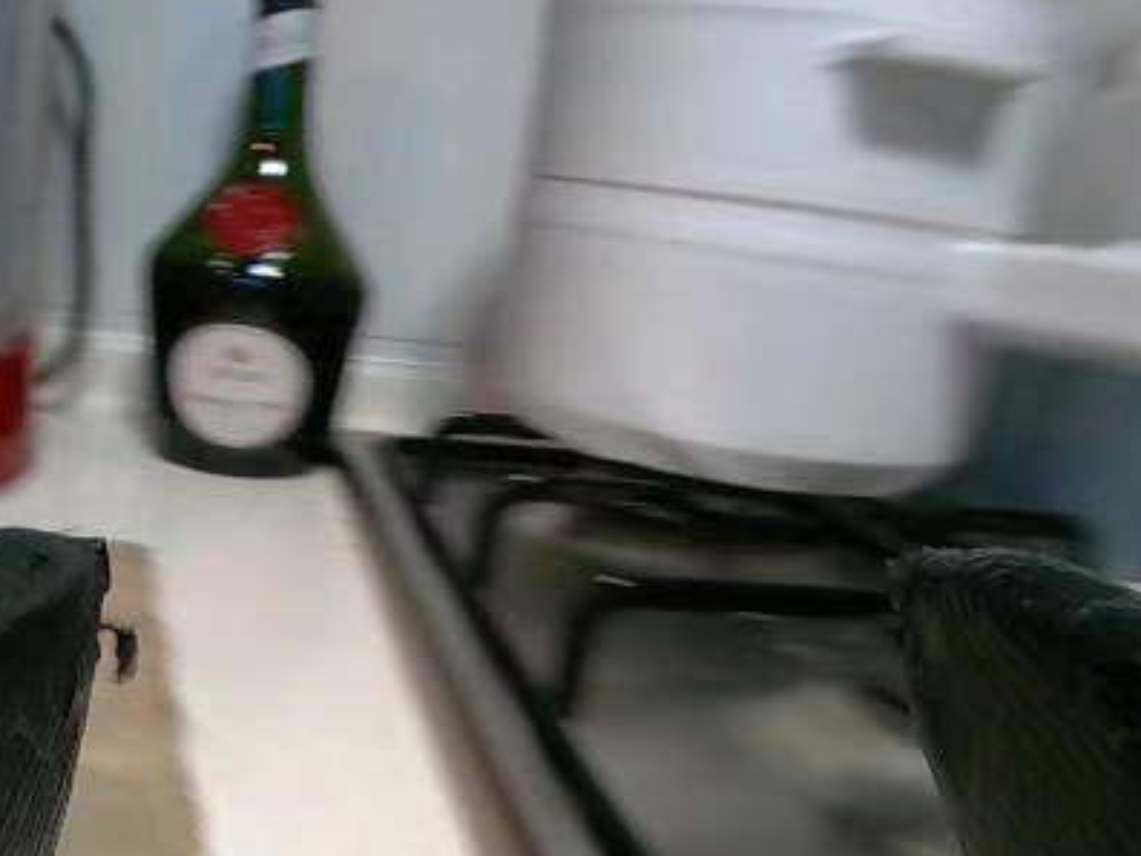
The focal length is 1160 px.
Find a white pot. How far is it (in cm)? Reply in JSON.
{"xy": [777, 78], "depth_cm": 38.2}
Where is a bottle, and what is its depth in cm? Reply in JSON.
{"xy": [254, 280], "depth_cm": 49.8}
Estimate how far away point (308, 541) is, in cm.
45.3
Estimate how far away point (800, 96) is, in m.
0.380
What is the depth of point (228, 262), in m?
0.497
